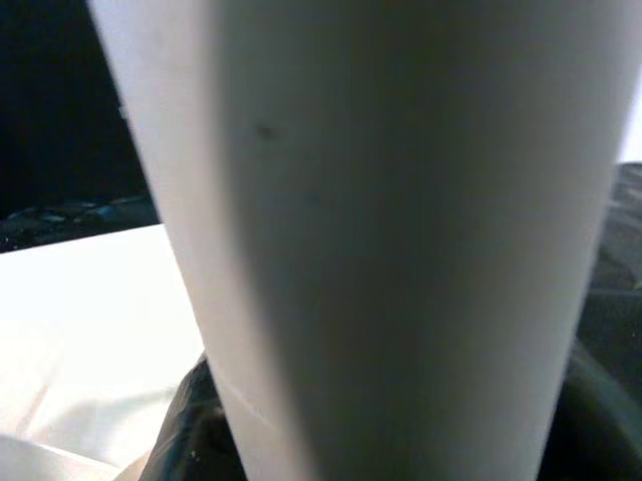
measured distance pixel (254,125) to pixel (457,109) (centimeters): 2.2
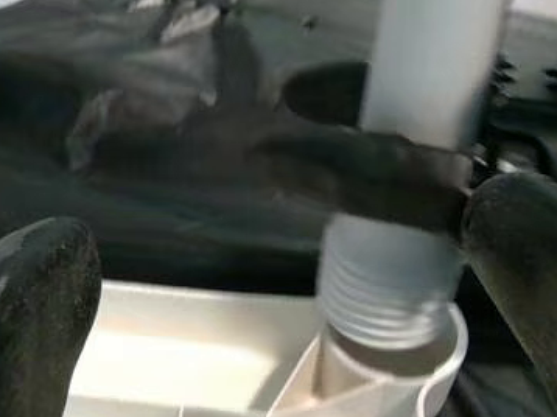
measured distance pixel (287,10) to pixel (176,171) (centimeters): 21.7
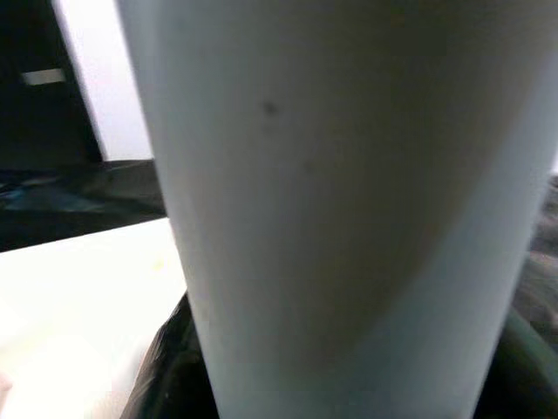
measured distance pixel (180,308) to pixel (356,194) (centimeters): 4.2
